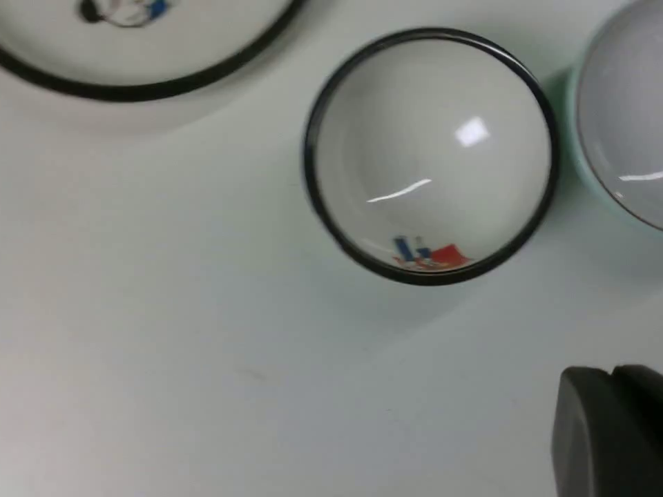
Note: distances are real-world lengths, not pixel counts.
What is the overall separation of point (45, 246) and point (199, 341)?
8.6 cm

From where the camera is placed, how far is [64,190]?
12.28 inches

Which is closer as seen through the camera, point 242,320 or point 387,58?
point 387,58

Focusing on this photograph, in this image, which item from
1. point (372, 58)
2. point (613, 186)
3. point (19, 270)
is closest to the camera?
point (372, 58)

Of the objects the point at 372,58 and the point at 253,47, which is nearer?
the point at 372,58

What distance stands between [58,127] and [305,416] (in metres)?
0.186

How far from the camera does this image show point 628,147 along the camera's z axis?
337mm

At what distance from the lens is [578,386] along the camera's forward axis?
0.105 m

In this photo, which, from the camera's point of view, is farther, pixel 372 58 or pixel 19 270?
pixel 19 270

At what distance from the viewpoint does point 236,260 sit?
31.2 cm

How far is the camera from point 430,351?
12.28 inches

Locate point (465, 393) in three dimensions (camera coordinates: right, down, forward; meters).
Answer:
(0.067, 0.073, 0.310)

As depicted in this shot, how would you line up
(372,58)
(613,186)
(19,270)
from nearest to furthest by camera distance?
(372,58) → (19,270) → (613,186)

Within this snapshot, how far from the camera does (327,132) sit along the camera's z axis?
0.909 feet

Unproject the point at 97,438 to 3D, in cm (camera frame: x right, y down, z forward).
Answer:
(-10.8, 8.8, 29.5)

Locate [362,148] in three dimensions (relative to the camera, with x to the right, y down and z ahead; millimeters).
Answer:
(15, -48, 300)

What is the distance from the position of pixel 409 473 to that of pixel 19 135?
251 mm

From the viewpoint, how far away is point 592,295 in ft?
1.060

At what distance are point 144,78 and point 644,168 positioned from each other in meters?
0.268

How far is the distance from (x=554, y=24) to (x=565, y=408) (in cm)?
29.6

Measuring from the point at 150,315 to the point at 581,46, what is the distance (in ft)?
0.894

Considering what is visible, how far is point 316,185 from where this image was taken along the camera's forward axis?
0.908 ft

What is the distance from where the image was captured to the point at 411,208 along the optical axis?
0.308 metres
